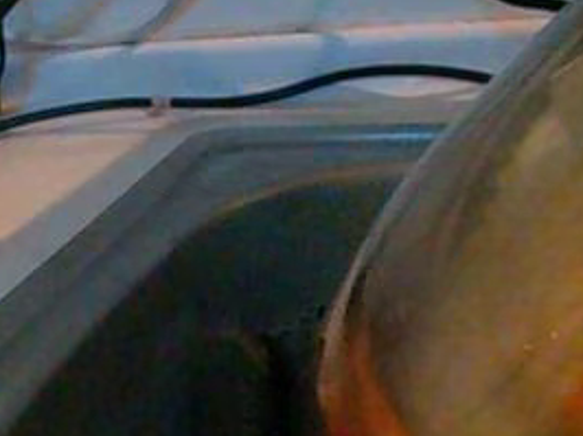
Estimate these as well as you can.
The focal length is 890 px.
Depth reading at point (64, 88)? Answer: 50.5 cm
Depth reading at point (244, 380)? Answer: 7.4 cm
Depth reading at point (38, 117)? Answer: 49.7 cm
Depth reading at point (47, 334)? Answer: 26.5 cm
Depth reading at point (296, 5)? Answer: 46.7 cm
